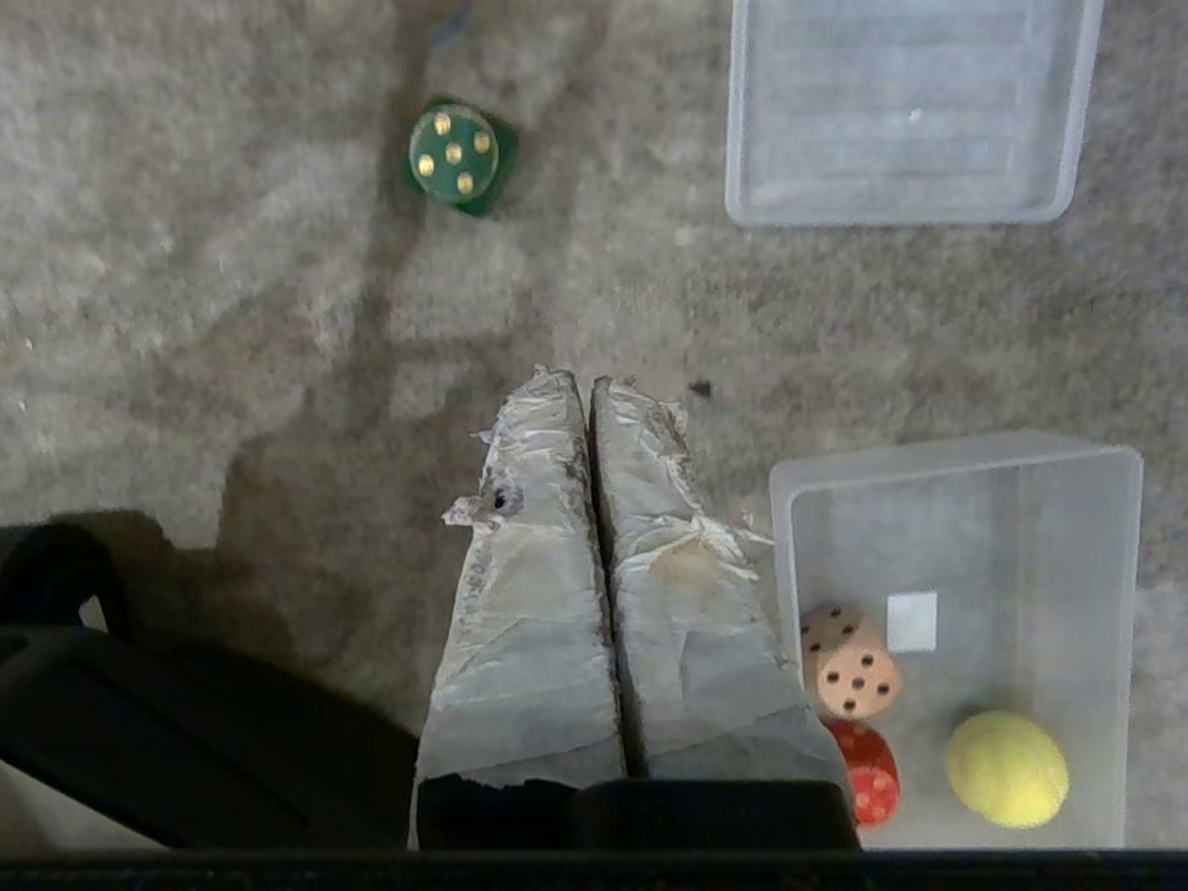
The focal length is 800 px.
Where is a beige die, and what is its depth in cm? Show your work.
Position in the image: (849, 662)
Endpoints: (821, 608), (870, 716)
Size in the image = √((870 − 821)² + (716 − 608)²) = 119 px
Actual size ≈ 6.7 cm
Depth = focal length × actual size / size in the image = 800 × 6.7 / 119 = 45.0 cm
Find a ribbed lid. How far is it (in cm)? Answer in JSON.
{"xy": [907, 110], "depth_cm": 42.7}
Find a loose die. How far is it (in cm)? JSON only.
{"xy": [459, 152], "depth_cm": 40.1}
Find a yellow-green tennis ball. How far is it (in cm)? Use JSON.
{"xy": [1006, 766], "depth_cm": 47.0}
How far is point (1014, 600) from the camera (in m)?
0.499
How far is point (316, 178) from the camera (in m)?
0.458
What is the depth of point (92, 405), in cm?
50.2
